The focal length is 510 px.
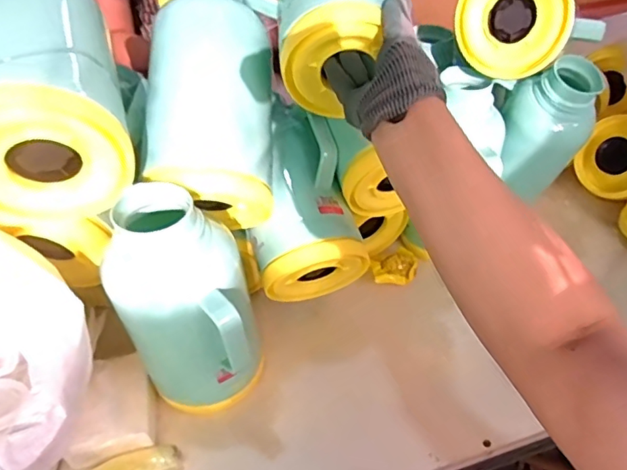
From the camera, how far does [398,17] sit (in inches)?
18.45

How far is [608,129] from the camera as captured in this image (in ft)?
2.717

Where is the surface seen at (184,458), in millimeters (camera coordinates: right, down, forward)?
(-144, 252, 576)

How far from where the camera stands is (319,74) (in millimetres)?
544

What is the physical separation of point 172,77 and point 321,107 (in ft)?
0.493

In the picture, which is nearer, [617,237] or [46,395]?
[46,395]

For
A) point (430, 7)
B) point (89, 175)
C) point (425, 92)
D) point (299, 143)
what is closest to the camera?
point (425, 92)

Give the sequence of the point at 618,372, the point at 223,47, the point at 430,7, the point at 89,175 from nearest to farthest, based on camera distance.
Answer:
the point at 618,372, the point at 89,175, the point at 223,47, the point at 430,7

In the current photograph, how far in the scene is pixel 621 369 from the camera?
27.8cm

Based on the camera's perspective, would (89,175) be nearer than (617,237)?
Yes

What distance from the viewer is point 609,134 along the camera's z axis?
0.828m

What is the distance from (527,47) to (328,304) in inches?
16.29

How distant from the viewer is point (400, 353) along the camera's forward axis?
2.315ft

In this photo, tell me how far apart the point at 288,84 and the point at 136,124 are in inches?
6.57

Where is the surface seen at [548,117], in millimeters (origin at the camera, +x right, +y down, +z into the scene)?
(320, -159, 680)

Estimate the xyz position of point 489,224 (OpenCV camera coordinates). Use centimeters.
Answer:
(12.9, -0.8, 36.3)

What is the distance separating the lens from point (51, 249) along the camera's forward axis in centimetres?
56.7

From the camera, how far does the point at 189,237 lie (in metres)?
0.484

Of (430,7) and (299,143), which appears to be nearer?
(299,143)

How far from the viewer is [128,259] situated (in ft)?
1.545

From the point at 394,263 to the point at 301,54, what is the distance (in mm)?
334

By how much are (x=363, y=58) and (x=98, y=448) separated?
49.4 centimetres

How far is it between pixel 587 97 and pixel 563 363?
47.4 cm
